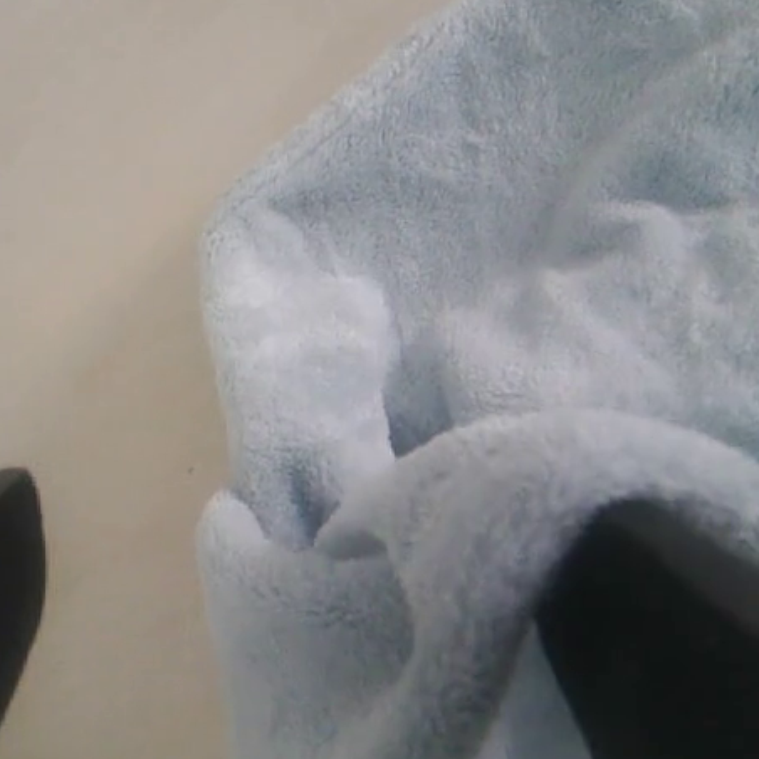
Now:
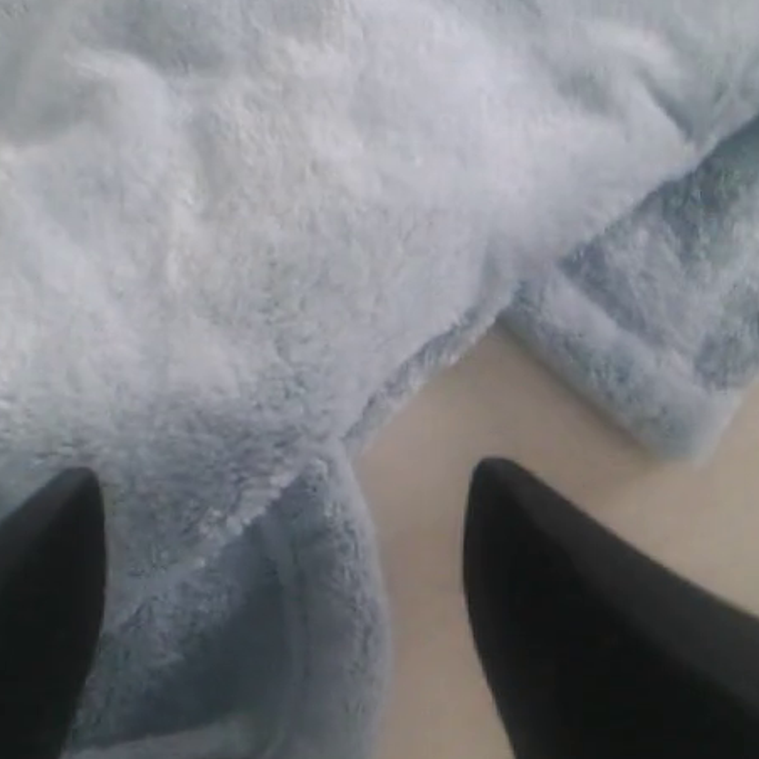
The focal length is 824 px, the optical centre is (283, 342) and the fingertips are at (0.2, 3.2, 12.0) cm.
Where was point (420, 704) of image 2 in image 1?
out of view
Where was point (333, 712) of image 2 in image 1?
out of view
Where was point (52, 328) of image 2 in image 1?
[602, 373]
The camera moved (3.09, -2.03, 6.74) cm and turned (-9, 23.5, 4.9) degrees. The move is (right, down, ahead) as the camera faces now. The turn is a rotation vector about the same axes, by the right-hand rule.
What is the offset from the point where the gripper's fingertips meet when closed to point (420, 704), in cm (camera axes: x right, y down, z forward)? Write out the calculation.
In image 1: out of view, so can't triangulate
Depth by eye ~ 19.0 cm
Right of the camera = (x - centre x) * depth / focal length = (420 - 283) * 19.0 / 824 = 3.2 cm
Down from the camera = (y - centre y) * depth / focal length = (704 - 342) * 19.0 / 824 = 8.3 cm
From the fingertips = (right, down, depth) - fingertips = (3.2, 8.3, 19.0) - (0.2, 3.2, 12.0) = (3.0, 5.1, 7.0) cm
Between the fingers? no
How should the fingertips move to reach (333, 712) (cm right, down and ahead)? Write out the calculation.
In image 1: out of view, so can't triangulate
Depth by eye ~ 16.6 cm
Right of the camera = (x - centre x) * depth / focal length = (333 - 283) * 16.6 / 824 = 1.0 cm
Down from the camera = (y - centre y) * depth / focal length = (712 - 342) * 16.6 / 824 = 7.5 cm
From the fingertips = (right, down, depth) - fingertips = (1.0, 7.5, 16.6) - (0.2, 3.2, 12.0) = (0.8, 4.3, 4.6) cm
Between the fingers? no
